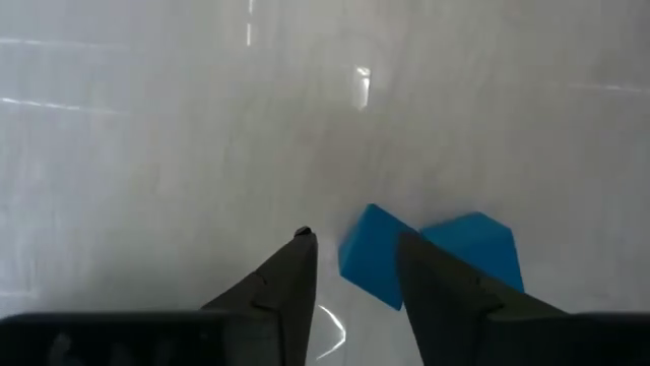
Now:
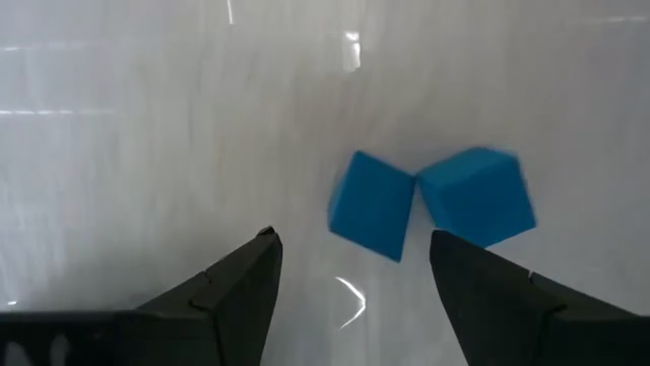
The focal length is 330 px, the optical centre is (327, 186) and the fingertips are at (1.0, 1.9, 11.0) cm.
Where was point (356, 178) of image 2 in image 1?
[369, 228]
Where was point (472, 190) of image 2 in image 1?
[469, 253]
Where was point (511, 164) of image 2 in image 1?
[505, 234]
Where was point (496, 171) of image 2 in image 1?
[491, 238]
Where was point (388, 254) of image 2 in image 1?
[388, 302]
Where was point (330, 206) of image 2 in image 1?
[342, 252]
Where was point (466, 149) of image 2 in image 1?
[466, 214]
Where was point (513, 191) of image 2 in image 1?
[505, 259]
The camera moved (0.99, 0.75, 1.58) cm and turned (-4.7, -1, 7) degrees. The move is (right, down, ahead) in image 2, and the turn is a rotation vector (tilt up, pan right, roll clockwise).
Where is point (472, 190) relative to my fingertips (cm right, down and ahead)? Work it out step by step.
In image 1: (469, 253)
Lens distortion: small
Without the rotation = (469, 253) rotated by (4.7, 1, -7) degrees = (480, 208)
Disparity in y = 208 − 190 = 18 px
Pixels from centre = 208 − 186 = 22 px
Depth = (focal length × move down − pixels from centre × move ahead) / disparity = (330 × 0.75 − 22 × 1.58) / 18 = (247.5 − 34.76) / 18 = 212.74 / 18 = 11.8 cm
Right of the camera = (x − centre x) × depth / focal length = (472 − 327) × 11.8 / 330 = 5.2 cm
Down from the camera = (y − centre y) × depth / focal length = (190 − 186) × 11.8 / 330 = 0.1 cm
Offset = (right, down, depth) − fingertips = (5.2, 0.1, 11.8) − (1.0, 1.9, 11.0) = (4.2, -1.8, 0.8) cm
Is that point where the fingertips would close? maybe
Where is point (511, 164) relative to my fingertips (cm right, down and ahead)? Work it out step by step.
In image 1: (505, 234)
Lens distortion: small
Without the rotation = (505, 234) rotated by (4.7, 1, -7) degrees = (514, 185)
Disparity in y = 185 − 164 = 21 px
Pixels from centre = 185 − 186 = -1 px
Depth = (focal length × move down − pixels from centre × move ahead) / disparity = (330 × 0.75 − (-1) × 1.58) / 21 = (247.5 − (-1.58)) / 21 = 249.08 / 21 = 11.9 cm
Right of the camera = (x − centre x) × depth / focal length = (511 − 327) × 11.9 / 330 = 6.6 cm
Down from the camera = (y − centre y) × depth / focal length = (164 − 186) × 11.9 / 330 = -0.8 cm
Offset = (right, down, depth) − fingertips = (6.6, -0.8, 11.9) − (1.0, 1.9, 11.0) = (5.6, -2.7, 0.9) cm
Is that point where the fingertips would close? no
